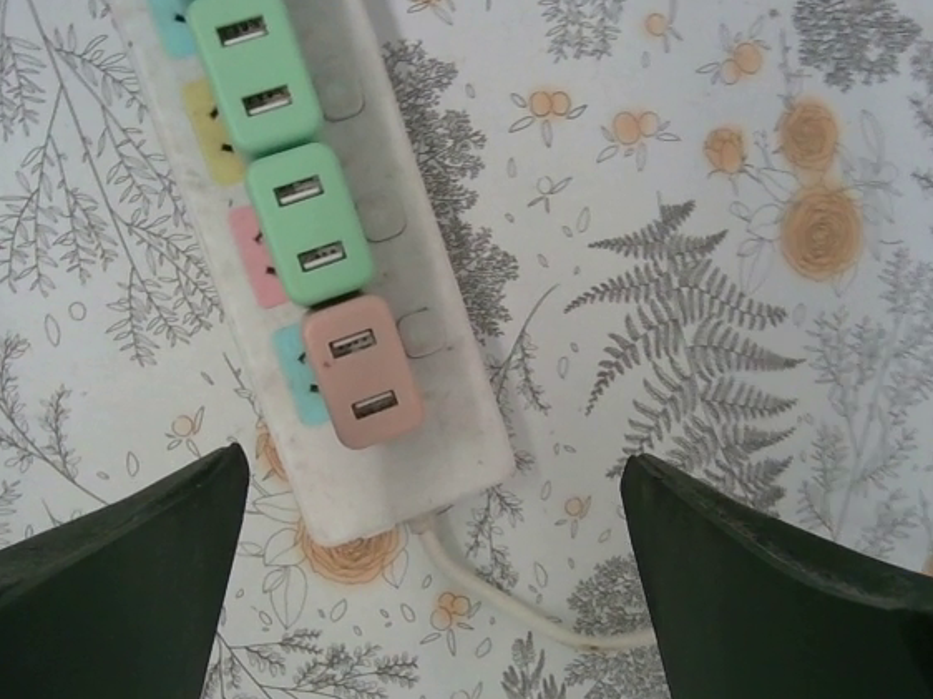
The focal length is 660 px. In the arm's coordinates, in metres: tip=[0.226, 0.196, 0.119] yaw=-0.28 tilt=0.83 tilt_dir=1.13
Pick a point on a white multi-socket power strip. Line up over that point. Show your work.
White multi-socket power strip: pixel (356, 493)
Where the gripper would land: (413, 443)
Gap right in the image ≈ -0.014 m
Gap up in the image ≈ -0.024 m
Image right, in the arm's axes = (cos(yaw), sin(yaw)) = (cos(-0.28), sin(-0.28)) = (0.961, -0.276)
Image up, in the arm's axes = (-sin(yaw), cos(yaw)) = (0.276, 0.961)
Move = gap right × image right + gap up × image up = -0.014 × (0.961, -0.276) + (-0.024) × (0.276, 0.961) = (-0.020, -0.019) m
Goal = tip + move = (0.226, 0.196) + (-0.020, -0.019) = (0.206, 0.177) m
Distance to move = √((-0.020)² + (-0.019)²) = 0.028 m
Already lined up (within 0.02 m)? 0.028 ≥ 0.02, so no
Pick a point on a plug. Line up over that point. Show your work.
Plug: pixel (256, 68)
Where the gripper would land: (413, 443)
Gap right in the image ≈ -0.042 m
Gap up in the image ≈ 0.098 m
Image right, in the arm's axes = (cos(yaw), sin(yaw)) = (cos(-0.28), sin(-0.28)) = (0.961, -0.276)
Image up, in the arm's axes = (-sin(yaw), cos(yaw)) = (0.276, 0.961)
Move = gap right × image right + gap up × image up = -0.042 × (0.961, -0.276) + 0.098 × (0.276, 0.961) = (-0.013, 0.106) m
Goal = tip + move = (0.226, 0.196) + (-0.013, 0.106) = (0.213, 0.302) m
Distance to move = √((-0.013)² + 0.106²) = 0.107 m
Already lined up (within 0.02 m)? 0.107 ≥ 0.02, so no
